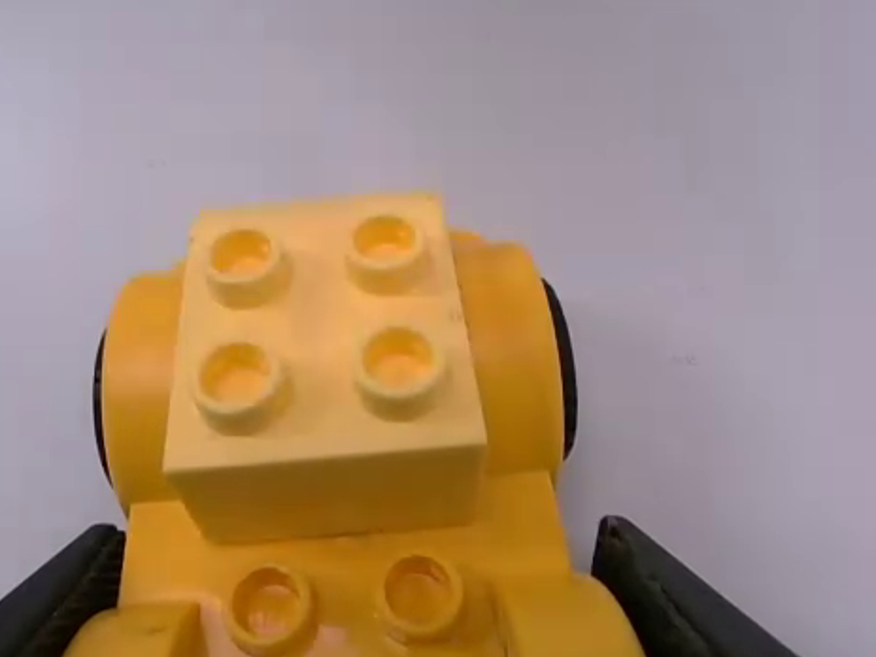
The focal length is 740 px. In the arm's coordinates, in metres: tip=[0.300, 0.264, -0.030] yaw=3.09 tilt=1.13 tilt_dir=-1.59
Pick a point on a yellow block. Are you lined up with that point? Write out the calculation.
Yellow block: at (327, 403)
Where the gripper would land if lowered straight down: (358, 565)
Gap right in the picture ~ 0.000 m
Gap up in the picture ~ 0.005 m
Picture right, in the arm's axes = (cos(yaw), sin(yaw)) = (cos(3.09), sin(3.09)) = (-0.999, 0.052)
Picture up, in the arm's axes = (-sin(yaw), cos(yaw)) = (-0.052, -0.999)
Move = gap right * picture right + gap up * picture up = 0.000 * (-0.999, 0.052) + 0.005 * (-0.052, -0.999) = (0.000, -0.005) m
Target = tip + move = (0.300, 0.264) + (0.000, -0.005) = (0.300, 0.259) m
Length of the move = sqrt(0.000**2 + (-0.005)**2) = 0.005 m
Lined up (within 0.02 m)? 0.005 < 0.02, so yes
